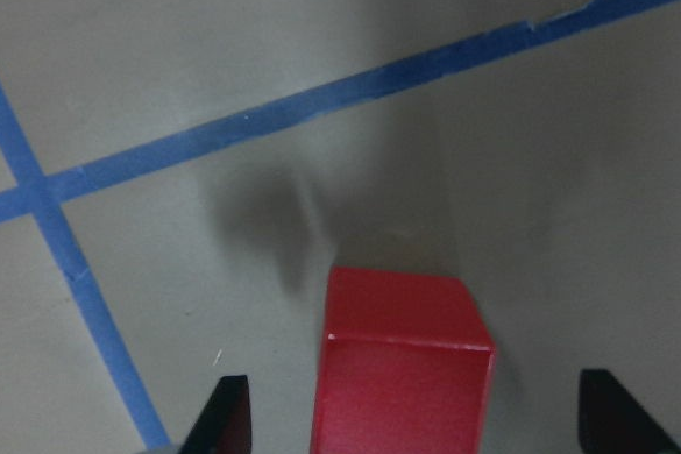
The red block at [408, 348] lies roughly 16 millimeters from the fingertips.
